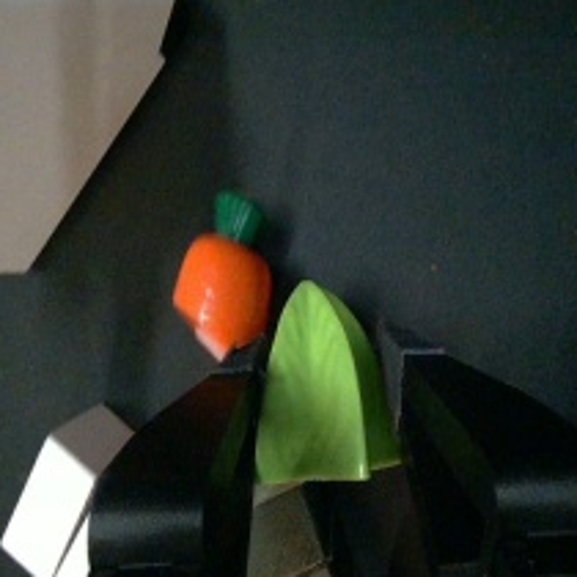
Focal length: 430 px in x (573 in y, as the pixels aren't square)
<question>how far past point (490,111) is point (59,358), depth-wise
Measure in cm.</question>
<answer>The front-to-back separation from point (490,111) back to point (59,358) is 2.7 cm.</answer>
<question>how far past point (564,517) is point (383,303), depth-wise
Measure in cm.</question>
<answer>The front-to-back separation from point (564,517) back to point (383,303) is 8.4 cm.</answer>
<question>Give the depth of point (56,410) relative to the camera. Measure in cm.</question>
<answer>The camera sees point (56,410) at a depth of 17.5 cm.</answer>
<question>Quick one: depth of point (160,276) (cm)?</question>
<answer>Seen from the camera, point (160,276) lies at a depth of 16.6 cm.</answer>
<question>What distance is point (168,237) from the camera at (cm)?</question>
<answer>The camera depth at point (168,237) is 16.5 cm.</answer>
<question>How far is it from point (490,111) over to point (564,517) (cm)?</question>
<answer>The distance from point (490,111) to point (564,517) is 11.0 cm.</answer>
